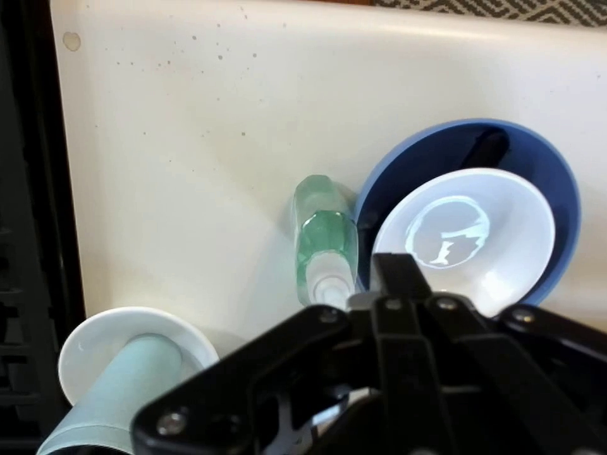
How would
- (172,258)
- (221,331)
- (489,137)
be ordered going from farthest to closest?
(221,331) > (172,258) > (489,137)

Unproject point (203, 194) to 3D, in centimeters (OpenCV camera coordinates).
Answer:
(-8.3, -2.7, 38.8)

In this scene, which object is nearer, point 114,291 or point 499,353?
point 499,353

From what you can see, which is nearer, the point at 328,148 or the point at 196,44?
the point at 196,44

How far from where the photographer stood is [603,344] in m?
0.107

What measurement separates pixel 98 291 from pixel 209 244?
11.1cm

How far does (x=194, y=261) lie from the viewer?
0.410m

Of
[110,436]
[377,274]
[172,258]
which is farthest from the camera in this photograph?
[172,258]

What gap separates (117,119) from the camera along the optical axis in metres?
0.362

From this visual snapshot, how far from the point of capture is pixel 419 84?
0.362m

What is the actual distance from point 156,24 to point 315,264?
21.2cm

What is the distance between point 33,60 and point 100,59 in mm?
46

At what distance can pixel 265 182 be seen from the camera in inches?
15.17

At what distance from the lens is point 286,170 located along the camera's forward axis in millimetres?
382

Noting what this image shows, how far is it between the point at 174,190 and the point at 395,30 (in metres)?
0.214

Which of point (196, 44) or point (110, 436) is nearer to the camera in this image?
point (110, 436)

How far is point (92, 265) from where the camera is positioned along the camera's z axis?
40.7 cm

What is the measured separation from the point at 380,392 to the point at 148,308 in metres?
0.338

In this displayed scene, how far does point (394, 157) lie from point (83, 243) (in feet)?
0.887

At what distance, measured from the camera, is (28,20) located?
0.331 metres

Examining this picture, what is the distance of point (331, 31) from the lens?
345 mm

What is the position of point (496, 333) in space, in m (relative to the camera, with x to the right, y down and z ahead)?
(0.044, 0.025, 0.106)

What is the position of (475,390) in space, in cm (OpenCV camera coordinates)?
(3.6, 3.4, 9.6)
